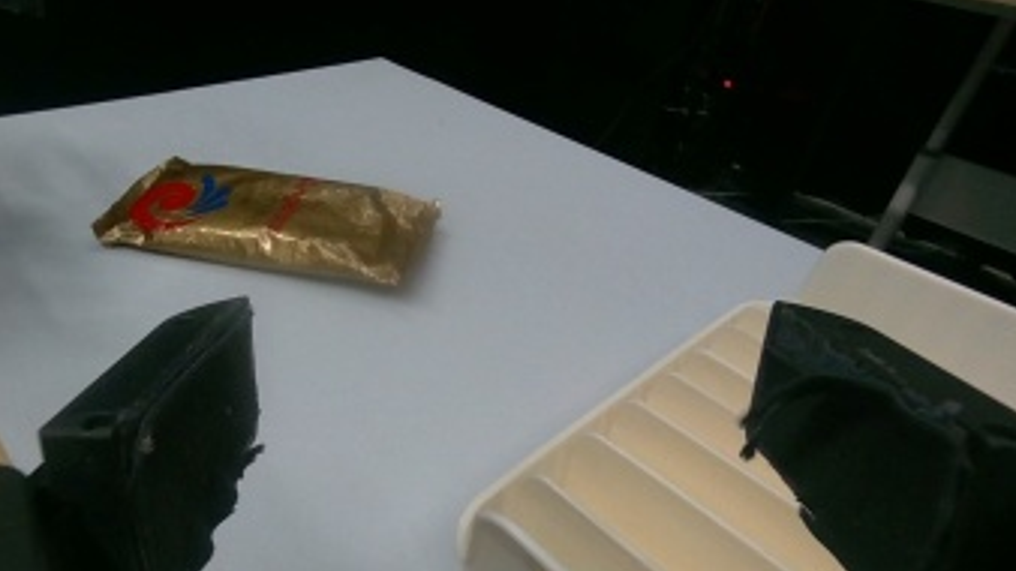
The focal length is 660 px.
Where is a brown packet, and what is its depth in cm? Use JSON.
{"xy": [220, 211], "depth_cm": 39.2}
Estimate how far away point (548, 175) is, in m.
0.54
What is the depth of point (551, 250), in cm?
44.1
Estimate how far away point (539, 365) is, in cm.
34.3
